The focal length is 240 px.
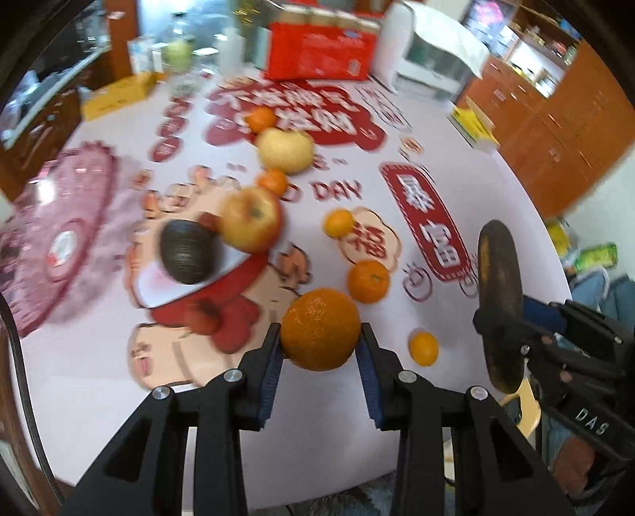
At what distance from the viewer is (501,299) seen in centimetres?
10.9

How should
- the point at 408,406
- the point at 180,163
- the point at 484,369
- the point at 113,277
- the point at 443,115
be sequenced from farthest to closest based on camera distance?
the point at 443,115 > the point at 180,163 > the point at 484,369 > the point at 113,277 > the point at 408,406

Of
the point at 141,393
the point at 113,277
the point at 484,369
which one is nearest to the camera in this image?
the point at 141,393

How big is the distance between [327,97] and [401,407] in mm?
544

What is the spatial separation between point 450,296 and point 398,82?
558mm

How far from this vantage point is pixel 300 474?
0.167m

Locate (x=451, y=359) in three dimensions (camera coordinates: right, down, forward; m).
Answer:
(0.158, 0.105, 0.241)

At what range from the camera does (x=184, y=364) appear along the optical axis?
0.621 feet

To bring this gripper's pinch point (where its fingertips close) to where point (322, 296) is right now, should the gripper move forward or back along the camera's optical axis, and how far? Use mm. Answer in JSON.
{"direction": "back", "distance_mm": 22}

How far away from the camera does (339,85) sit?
1.532 ft

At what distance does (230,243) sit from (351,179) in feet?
0.636

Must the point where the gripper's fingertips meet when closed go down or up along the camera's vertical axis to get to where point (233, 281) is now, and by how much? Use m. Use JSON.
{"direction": "up", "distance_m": 0.023}

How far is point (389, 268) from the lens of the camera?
0.273 m

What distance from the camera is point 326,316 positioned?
0.335 feet

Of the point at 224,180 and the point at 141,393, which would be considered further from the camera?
the point at 224,180

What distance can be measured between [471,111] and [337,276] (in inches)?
24.83

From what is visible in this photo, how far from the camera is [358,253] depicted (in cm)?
27.3

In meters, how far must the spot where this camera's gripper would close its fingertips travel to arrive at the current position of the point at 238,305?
0.119

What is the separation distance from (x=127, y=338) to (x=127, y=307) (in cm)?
3.2

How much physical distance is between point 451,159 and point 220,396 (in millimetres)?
540

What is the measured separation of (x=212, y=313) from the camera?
198 millimetres

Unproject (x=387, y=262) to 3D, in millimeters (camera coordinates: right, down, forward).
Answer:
(83, -7, 276)

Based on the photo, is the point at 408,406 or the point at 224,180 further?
the point at 224,180

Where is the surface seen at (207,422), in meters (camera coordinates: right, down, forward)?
(-0.031, 0.043, 0.054)

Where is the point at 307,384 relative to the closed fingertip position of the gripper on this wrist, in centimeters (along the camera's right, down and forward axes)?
(-0.8, 7.0, 7.5)

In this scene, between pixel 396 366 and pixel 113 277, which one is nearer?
pixel 396 366

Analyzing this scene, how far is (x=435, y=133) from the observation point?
0.456 metres
